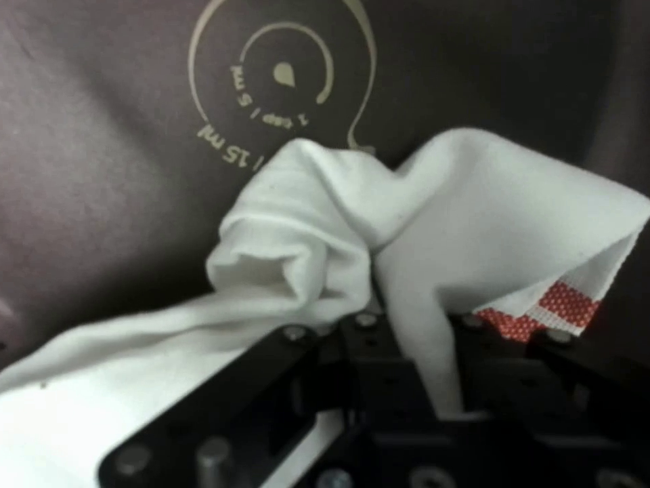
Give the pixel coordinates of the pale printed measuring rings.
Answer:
(283, 73)

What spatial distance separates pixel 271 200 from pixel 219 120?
1.21 inches

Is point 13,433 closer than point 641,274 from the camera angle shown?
Yes

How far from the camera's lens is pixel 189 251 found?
6.55 inches

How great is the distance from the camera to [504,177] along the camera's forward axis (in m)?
0.149

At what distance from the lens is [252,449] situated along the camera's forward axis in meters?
0.096

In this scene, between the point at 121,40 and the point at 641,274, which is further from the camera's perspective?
the point at 641,274

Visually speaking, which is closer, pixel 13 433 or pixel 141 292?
pixel 13 433

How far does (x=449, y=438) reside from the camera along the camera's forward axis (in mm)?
82

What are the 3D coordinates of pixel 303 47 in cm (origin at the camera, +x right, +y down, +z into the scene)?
(-0.7, -6.0, 15.3)

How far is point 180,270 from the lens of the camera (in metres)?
0.168

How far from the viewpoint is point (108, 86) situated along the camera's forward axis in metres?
0.145

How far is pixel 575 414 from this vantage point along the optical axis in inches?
3.64

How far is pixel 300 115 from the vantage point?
15.9cm

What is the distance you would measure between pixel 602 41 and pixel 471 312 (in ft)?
0.338

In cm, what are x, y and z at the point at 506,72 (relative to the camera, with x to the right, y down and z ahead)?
(6.0, -5.7, 16.8)

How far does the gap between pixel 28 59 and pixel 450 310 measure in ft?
0.464

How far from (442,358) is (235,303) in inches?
2.36
